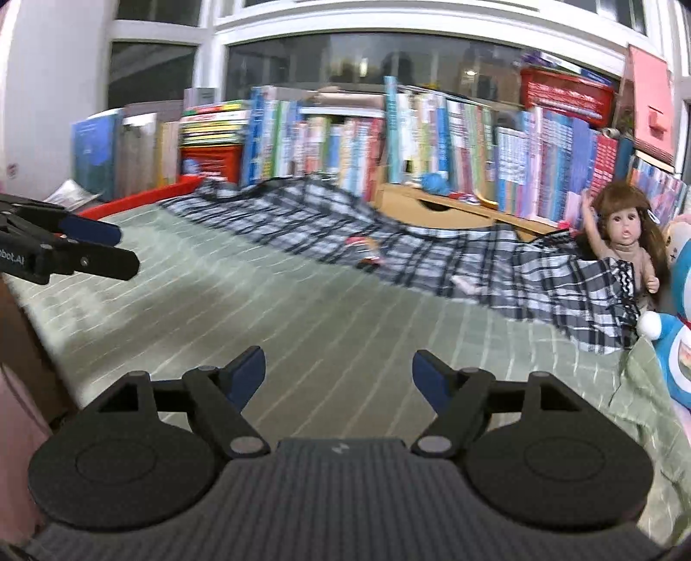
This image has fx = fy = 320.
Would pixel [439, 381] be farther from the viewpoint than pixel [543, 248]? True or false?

false

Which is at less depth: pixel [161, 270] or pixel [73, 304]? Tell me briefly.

Should be pixel [73, 304].

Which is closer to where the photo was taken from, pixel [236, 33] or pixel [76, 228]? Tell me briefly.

Pixel [76, 228] is closer.

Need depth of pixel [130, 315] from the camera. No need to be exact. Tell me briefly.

0.31 m from the camera.

